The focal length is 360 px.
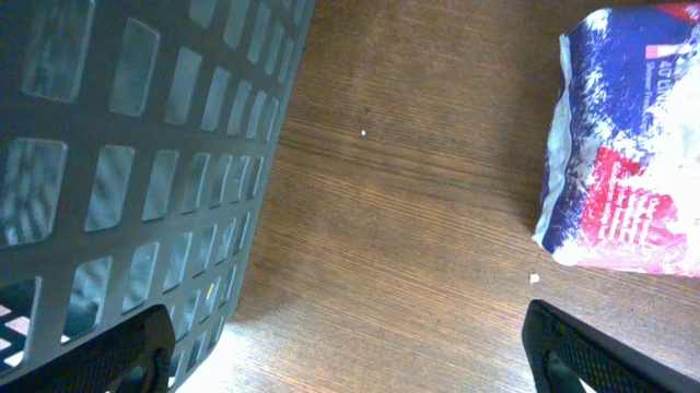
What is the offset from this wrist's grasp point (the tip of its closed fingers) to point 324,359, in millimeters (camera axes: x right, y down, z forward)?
(-20, 92, 178)

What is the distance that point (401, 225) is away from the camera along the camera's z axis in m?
0.26

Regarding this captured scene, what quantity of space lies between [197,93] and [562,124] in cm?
19.3

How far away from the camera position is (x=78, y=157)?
3.75 inches

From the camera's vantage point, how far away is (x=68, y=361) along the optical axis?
65mm

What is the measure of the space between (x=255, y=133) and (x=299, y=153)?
0.06 meters

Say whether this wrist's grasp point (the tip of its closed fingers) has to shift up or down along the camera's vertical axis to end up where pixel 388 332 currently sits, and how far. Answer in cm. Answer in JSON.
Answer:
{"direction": "down", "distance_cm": 6.6}

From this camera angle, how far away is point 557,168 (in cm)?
20.5

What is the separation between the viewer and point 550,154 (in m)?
0.22

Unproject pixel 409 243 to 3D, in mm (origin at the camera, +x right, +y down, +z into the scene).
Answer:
(42, 34, 256)

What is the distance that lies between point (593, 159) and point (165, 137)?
0.642ft

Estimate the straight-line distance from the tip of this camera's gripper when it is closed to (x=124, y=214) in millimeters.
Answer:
83

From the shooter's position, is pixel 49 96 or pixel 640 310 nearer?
pixel 49 96

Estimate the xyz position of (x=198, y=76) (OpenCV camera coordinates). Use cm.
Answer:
(-5.9, -4.7, 13.7)

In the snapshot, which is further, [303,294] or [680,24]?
[303,294]

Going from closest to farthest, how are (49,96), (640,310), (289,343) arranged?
(49,96)
(640,310)
(289,343)

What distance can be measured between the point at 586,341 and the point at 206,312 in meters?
0.20

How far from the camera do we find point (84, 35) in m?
0.09

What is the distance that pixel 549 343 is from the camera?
83 millimetres

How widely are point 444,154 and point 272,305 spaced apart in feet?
0.57

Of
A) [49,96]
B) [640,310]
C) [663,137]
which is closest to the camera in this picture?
[49,96]

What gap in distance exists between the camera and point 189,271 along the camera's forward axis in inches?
6.85

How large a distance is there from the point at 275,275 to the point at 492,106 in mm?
203

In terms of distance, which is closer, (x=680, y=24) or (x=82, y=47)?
(x=82, y=47)

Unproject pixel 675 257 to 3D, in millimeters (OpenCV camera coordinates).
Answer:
(156, 29, 170)

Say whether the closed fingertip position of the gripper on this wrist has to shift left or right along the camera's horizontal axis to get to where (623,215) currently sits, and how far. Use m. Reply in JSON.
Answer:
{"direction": "right", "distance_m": 0.134}

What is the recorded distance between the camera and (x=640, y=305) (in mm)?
224
